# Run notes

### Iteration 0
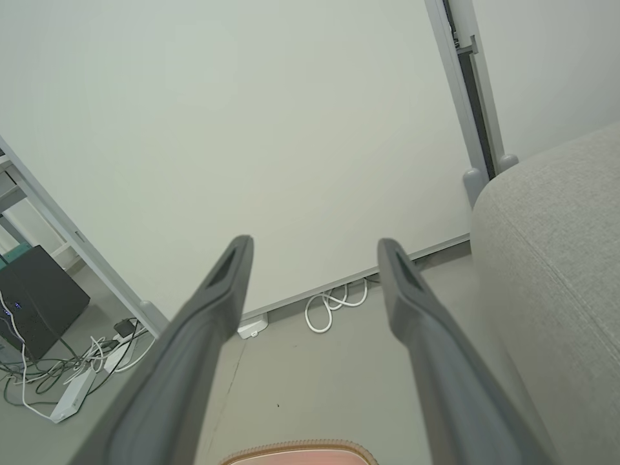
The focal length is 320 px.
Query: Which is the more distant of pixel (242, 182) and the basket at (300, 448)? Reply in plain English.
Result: I'd go with pixel (242, 182).
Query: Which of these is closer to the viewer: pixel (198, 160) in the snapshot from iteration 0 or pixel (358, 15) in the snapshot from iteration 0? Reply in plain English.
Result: Should be pixel (358, 15) in the snapshot from iteration 0.

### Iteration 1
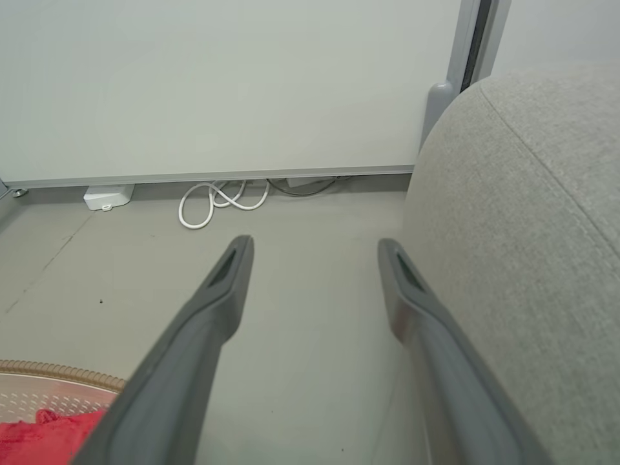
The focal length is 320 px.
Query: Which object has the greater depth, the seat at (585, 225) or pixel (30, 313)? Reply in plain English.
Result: Pixel (30, 313) lies farther out.
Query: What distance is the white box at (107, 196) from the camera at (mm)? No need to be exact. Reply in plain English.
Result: About 722 mm from the camera.
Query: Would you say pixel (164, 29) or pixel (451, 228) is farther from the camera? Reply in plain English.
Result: That would be pixel (164, 29).
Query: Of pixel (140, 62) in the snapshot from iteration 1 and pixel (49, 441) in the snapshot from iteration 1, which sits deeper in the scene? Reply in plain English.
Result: Pixel (140, 62) in the snapshot from iteration 1 is the farther one.

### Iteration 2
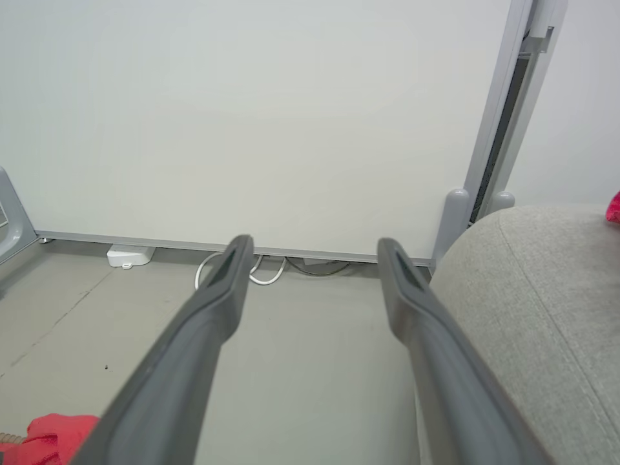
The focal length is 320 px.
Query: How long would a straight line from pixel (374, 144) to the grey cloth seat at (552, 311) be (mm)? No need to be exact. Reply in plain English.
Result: About 408 mm apart.
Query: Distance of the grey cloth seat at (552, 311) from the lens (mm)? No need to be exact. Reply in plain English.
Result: It's 196 mm away.

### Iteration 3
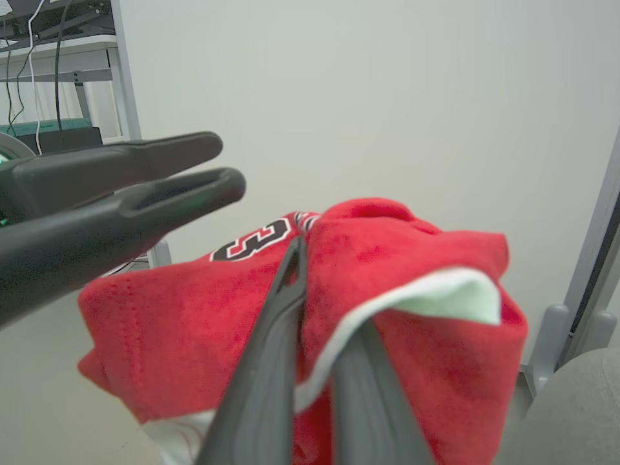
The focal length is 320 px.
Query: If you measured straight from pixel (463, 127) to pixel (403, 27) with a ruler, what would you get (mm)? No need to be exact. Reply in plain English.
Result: Just about 197 mm.

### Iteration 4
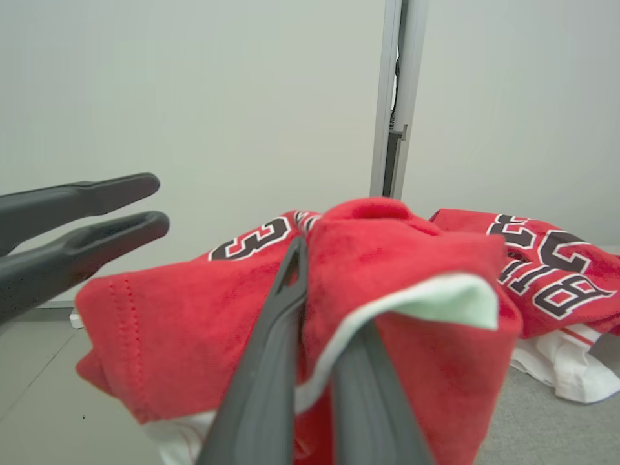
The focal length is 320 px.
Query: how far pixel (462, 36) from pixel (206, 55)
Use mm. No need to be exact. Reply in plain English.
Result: Just about 482 mm.
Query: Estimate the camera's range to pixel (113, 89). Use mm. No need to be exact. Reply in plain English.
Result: 596 mm or so.
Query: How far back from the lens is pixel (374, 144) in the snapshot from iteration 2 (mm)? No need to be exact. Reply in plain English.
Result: The camera is 546 mm from pixel (374, 144) in the snapshot from iteration 2.
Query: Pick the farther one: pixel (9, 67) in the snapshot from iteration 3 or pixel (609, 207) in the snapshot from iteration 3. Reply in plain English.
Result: Pixel (9, 67) in the snapshot from iteration 3 is deeper.
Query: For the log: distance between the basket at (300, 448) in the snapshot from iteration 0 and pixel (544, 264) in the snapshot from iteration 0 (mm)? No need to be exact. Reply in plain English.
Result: roughly 400 mm
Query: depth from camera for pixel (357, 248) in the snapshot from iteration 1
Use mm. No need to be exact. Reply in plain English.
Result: 591 mm or so.
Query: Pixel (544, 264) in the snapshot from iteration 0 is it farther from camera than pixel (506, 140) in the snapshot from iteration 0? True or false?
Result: False.
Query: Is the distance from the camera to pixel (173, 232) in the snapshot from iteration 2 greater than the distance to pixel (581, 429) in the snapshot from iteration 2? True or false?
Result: True.
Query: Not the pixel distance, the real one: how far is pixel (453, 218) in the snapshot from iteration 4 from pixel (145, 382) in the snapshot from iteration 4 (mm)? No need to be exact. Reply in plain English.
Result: Roughly 341 mm.
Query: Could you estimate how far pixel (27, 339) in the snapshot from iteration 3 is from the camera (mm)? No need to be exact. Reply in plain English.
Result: Looks like 873 mm.
